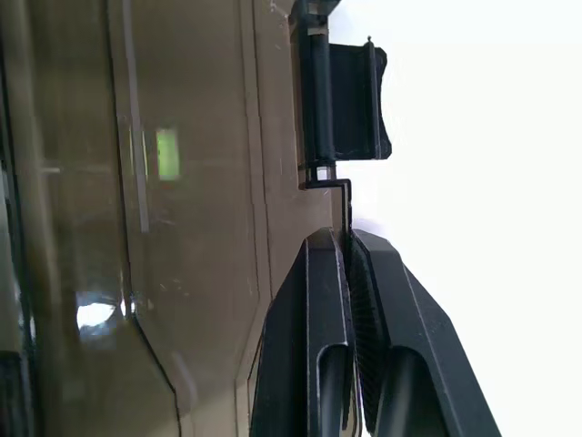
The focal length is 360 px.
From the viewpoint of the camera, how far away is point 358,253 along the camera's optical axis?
0.257 ft

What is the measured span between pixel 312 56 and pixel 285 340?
6.9cm

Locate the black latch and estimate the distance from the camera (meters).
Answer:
(349, 92), 0.095 meters

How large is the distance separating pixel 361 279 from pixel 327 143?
3.6cm

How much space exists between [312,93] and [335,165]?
19 mm

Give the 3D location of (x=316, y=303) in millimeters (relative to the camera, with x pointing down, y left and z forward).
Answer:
(15, -5, 65)

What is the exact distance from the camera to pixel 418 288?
71mm

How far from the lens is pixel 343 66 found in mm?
94

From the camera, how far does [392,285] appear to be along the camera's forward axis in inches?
2.69

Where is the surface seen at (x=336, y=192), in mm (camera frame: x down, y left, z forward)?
(-7, -14, 103)

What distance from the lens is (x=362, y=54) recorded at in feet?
0.314

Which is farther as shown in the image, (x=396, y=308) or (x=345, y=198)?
(x=345, y=198)

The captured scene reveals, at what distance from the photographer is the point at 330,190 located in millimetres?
106

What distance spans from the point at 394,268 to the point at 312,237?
0.95 inches

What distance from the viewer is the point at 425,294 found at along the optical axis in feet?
0.229

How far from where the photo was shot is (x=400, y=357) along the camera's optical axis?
5.9cm

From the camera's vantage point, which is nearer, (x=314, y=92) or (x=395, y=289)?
(x=395, y=289)
